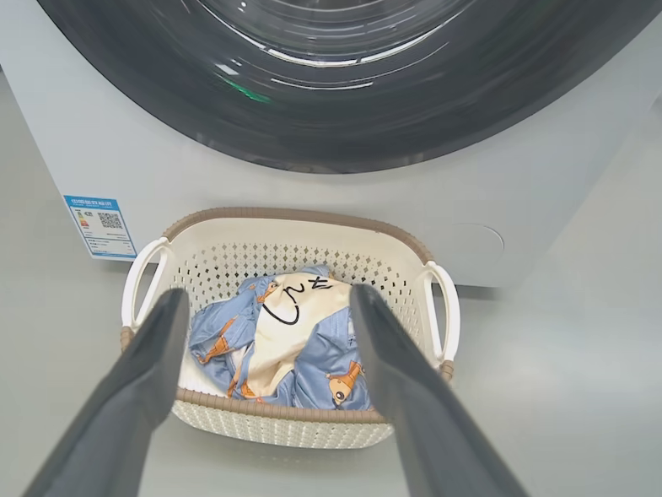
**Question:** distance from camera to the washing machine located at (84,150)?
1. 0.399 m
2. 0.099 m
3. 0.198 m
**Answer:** 1

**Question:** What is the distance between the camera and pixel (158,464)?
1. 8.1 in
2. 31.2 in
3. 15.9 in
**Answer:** 3

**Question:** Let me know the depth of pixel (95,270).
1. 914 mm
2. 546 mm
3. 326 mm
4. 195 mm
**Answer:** 2

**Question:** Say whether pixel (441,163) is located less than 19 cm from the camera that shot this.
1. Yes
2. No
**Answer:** 2

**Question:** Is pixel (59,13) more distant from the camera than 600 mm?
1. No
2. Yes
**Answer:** 1

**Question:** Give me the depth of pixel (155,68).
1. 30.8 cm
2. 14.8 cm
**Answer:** 1

